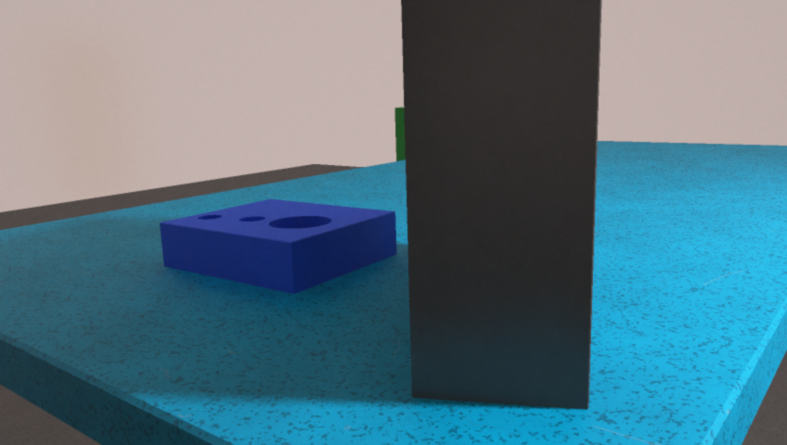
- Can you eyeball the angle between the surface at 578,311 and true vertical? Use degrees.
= 0
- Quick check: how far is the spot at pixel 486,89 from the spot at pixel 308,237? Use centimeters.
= 18.3
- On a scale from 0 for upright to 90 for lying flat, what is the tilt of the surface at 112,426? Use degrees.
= 0
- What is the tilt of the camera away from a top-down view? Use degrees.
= 78
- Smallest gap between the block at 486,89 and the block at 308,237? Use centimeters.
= 4.8
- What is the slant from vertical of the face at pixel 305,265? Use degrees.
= 0
